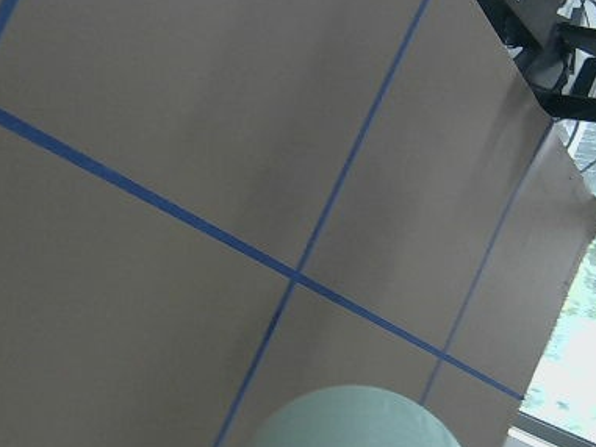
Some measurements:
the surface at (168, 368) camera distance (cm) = 65.9
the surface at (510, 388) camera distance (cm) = 129.9
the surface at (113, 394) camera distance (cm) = 61.9
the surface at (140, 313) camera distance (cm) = 61.7
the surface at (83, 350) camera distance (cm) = 58.4
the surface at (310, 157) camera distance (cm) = 73.3
